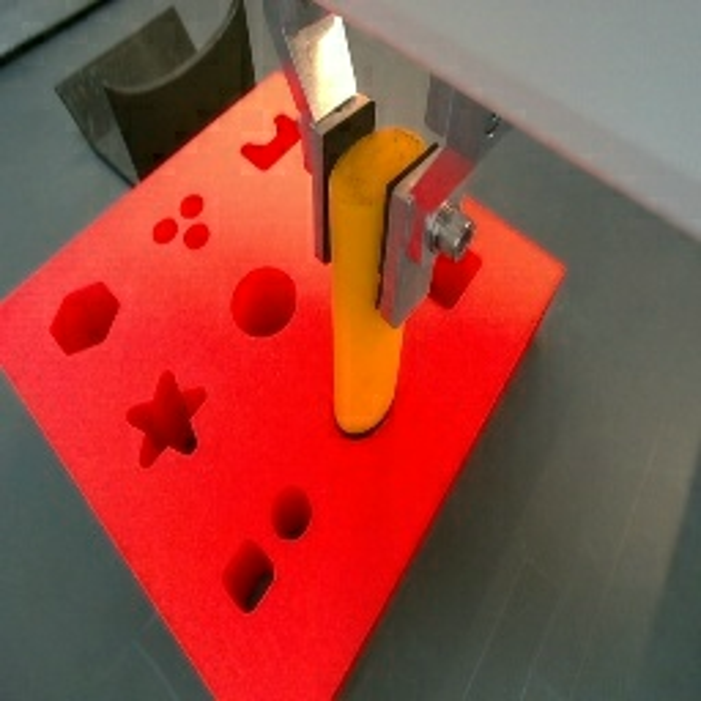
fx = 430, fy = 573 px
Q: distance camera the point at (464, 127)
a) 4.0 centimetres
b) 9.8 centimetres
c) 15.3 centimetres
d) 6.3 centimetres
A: b)
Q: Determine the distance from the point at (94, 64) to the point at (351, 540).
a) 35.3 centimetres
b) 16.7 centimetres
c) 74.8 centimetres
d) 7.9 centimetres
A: a)
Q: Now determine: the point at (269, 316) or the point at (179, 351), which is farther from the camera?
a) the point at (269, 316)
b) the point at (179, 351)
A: a)
